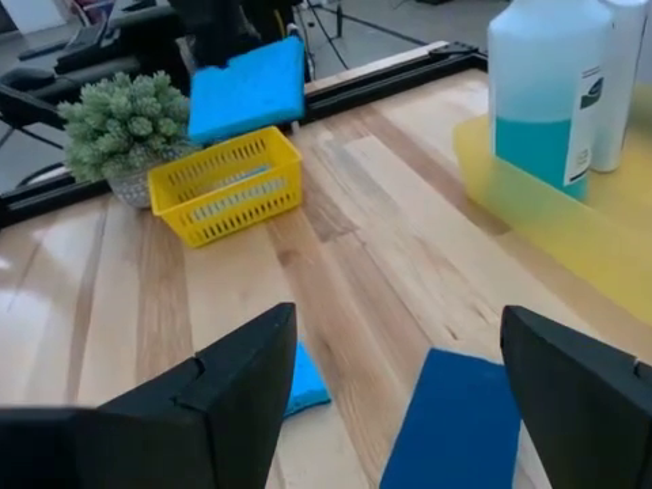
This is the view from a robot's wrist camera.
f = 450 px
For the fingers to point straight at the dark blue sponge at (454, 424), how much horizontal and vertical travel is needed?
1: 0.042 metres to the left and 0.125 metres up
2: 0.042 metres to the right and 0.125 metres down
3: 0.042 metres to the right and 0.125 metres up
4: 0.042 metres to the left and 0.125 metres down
2

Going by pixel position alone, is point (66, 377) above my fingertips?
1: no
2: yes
1

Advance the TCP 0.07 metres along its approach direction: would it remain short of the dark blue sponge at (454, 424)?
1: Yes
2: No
1

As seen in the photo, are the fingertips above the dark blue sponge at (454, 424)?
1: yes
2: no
1

